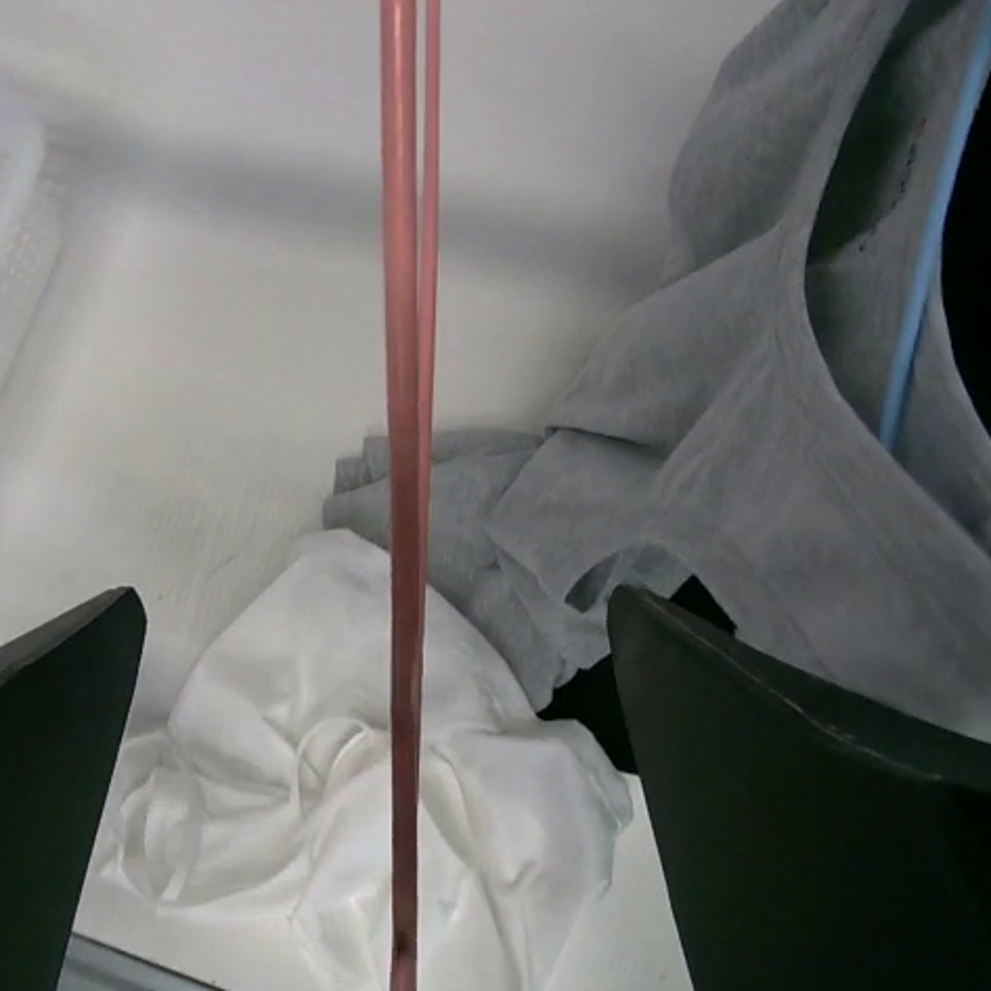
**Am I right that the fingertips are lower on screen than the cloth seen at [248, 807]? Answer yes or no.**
no

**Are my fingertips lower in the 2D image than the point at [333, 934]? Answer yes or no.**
no

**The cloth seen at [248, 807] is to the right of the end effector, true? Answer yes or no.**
no

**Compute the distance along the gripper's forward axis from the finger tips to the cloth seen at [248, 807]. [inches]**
3.3 inches

